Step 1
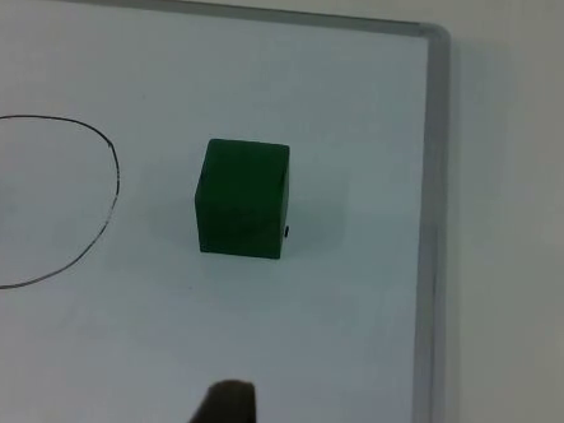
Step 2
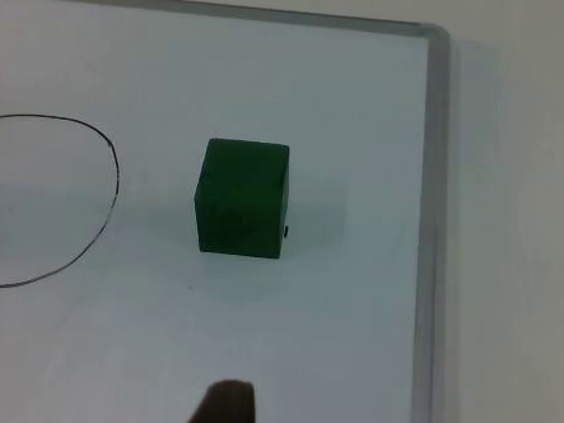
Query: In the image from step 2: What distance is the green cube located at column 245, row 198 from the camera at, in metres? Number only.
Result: 0.431
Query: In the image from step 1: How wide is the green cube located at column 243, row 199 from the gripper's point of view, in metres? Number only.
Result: 0.051
